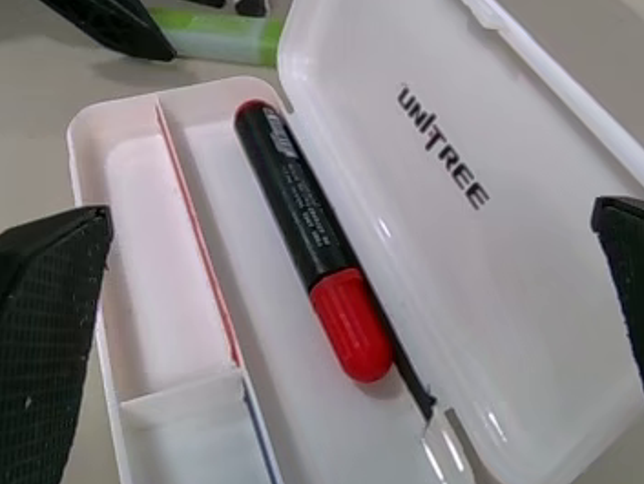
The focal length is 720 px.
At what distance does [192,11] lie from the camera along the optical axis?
0.281 m

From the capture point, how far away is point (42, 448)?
2.94 inches

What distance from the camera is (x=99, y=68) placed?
27.1cm

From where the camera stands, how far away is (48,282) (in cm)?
7.5

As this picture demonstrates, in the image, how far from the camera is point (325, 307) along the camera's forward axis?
0.605ft

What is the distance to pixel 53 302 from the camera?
7.7 cm

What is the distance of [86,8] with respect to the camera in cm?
26.0

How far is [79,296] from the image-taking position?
86 millimetres

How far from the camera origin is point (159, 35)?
0.261m
